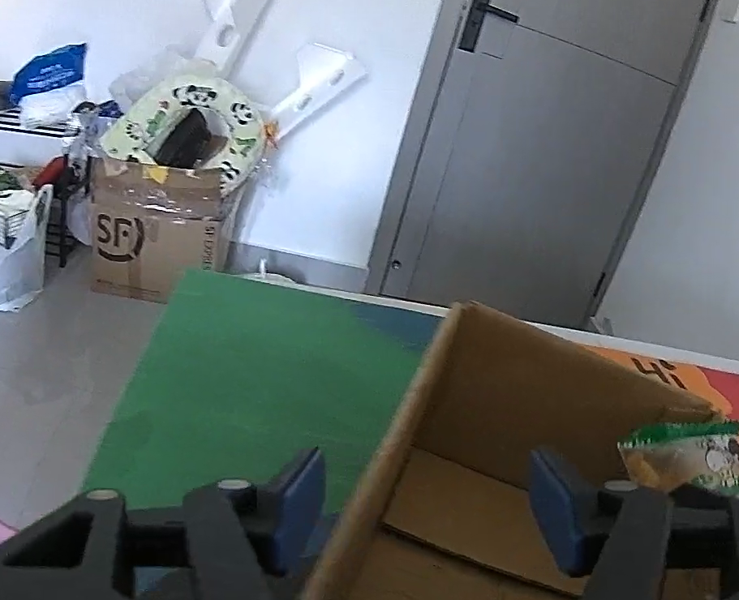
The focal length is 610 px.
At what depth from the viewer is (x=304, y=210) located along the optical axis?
75.78 inches

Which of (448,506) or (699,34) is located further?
(699,34)

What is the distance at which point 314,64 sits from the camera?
1651mm

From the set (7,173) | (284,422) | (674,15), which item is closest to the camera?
(284,422)

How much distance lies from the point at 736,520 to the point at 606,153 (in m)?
2.008

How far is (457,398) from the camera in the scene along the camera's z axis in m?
0.319

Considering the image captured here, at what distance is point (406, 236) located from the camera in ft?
6.533

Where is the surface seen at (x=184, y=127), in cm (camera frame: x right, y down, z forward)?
(-49.3, -45.2, 149.8)

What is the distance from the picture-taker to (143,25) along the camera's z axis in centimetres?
160.8

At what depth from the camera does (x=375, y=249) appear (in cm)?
199.8

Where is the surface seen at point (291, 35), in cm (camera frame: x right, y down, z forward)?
(-24.3, -78.0, 165.7)

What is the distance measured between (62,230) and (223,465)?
166.9 cm

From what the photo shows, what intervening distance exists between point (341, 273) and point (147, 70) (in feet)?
3.061

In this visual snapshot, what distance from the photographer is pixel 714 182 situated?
1.542 meters

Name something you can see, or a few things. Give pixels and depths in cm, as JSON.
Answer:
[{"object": "cardboard box", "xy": [383, 464], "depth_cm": 19.1}]

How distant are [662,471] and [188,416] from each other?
25.8 cm

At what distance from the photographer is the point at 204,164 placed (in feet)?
5.123

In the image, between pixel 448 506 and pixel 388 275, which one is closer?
pixel 448 506
